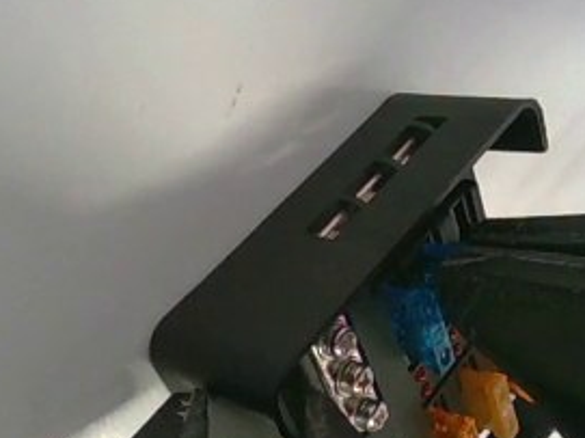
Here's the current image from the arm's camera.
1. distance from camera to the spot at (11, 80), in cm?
12.4 cm.
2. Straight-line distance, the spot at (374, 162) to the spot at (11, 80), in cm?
7.2 cm.
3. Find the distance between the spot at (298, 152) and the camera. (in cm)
17.0 cm.
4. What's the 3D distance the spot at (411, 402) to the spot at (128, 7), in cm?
9.0 cm.
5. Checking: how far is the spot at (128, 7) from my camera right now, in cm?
13.6 cm.
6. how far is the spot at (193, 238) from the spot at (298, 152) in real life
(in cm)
3.0 cm.
